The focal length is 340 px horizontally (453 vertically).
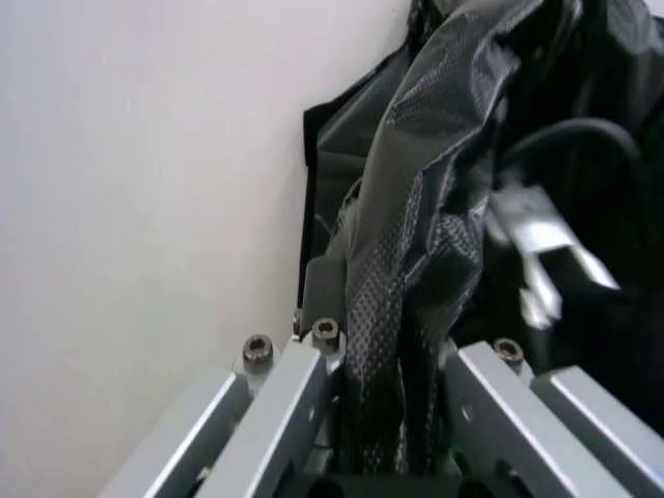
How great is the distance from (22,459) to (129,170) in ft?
0.963

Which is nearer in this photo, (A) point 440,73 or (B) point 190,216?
(A) point 440,73

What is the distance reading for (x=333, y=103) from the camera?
43.1 centimetres

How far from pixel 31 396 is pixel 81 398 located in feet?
0.164

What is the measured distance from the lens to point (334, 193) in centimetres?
42.0

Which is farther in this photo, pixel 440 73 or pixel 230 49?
pixel 230 49

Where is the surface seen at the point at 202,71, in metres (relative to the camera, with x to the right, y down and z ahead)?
(-0.147, -0.157, 0.390)

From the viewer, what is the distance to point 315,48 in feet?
1.384

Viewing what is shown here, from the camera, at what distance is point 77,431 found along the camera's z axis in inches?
16.39

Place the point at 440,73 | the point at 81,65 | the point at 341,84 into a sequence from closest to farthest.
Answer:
the point at 440,73, the point at 81,65, the point at 341,84

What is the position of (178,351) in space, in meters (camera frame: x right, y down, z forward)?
(-0.195, 0.098, 0.436)

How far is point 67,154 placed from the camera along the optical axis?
36.6 cm

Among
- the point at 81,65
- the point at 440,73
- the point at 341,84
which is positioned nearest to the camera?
the point at 440,73

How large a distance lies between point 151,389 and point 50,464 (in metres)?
0.133

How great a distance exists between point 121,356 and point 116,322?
0.113ft

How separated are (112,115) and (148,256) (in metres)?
0.125

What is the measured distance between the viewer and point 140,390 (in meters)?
0.430

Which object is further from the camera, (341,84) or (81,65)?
(341,84)

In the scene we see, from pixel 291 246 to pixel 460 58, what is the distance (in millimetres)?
357

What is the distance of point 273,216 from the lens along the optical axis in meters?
0.441

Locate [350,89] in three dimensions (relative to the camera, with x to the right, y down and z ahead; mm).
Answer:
(28, -158, 440)

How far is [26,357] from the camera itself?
0.387 m

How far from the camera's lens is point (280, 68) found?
1.358 feet
